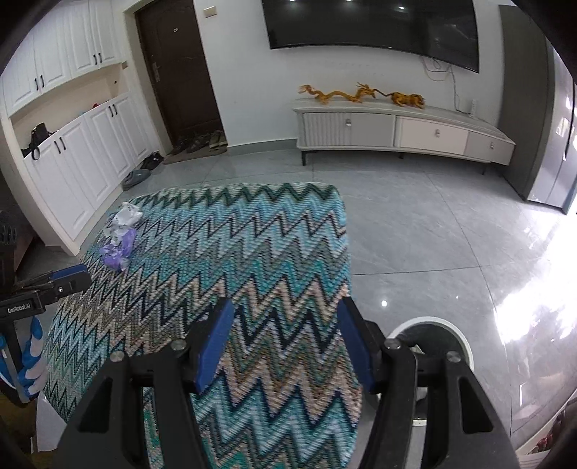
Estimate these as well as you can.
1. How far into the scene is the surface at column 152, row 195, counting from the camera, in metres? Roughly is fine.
0.5 meters
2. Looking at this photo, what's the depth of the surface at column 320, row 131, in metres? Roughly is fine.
1.2 meters
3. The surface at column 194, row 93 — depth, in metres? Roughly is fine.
1.8 meters
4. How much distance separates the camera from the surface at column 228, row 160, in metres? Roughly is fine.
1.7 meters
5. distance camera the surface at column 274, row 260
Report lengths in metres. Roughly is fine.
0.3 meters
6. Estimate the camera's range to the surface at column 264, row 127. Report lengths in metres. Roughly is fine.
1.5 meters
